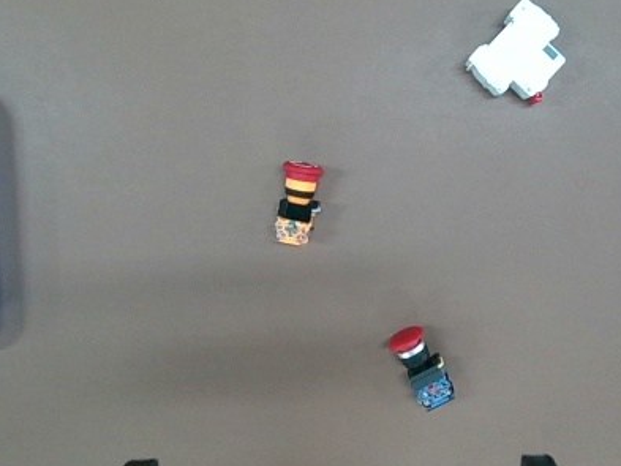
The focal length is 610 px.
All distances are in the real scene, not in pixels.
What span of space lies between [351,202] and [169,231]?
186 mm

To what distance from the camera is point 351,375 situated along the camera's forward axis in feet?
2.051

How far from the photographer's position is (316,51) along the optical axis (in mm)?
590

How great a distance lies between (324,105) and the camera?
0.595 m

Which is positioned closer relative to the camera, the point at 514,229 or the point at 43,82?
the point at 514,229

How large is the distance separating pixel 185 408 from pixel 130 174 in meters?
0.248

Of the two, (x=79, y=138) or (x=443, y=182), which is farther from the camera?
(x=79, y=138)

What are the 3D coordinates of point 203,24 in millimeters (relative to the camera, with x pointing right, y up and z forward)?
(-101, 199, 603)

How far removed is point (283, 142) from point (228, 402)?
275 mm

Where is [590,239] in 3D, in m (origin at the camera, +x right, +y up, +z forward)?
(0.273, -0.006, 0.571)

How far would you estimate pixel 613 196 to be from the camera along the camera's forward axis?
1.847 ft

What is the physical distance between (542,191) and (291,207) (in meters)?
0.243

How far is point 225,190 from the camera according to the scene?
0.620 m

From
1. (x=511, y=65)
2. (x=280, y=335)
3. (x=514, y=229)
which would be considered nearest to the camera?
(x=511, y=65)

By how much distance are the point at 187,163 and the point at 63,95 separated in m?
0.138

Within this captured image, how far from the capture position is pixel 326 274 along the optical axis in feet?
2.019

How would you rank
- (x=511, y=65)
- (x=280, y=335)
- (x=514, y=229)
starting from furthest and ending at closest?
(x=280, y=335)
(x=514, y=229)
(x=511, y=65)

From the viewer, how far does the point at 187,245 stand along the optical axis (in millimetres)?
633

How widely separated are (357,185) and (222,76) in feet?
0.551

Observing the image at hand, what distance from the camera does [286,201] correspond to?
588 mm

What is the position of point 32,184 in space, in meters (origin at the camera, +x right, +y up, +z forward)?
(-0.278, 0.049, 0.650)

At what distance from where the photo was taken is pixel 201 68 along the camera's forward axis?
23.97 inches

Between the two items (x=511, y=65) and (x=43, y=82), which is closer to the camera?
(x=511, y=65)
